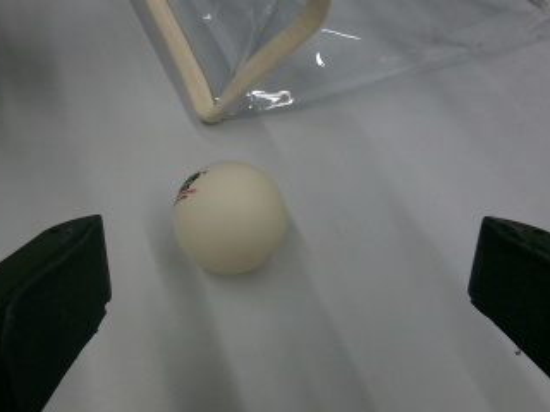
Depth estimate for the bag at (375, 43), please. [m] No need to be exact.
0.22 meters
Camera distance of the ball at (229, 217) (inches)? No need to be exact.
5 inches
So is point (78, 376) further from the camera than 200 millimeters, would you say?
No
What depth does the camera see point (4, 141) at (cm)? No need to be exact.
16 centimeters
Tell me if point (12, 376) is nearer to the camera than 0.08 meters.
Yes
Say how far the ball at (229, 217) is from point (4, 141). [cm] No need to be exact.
12 centimeters
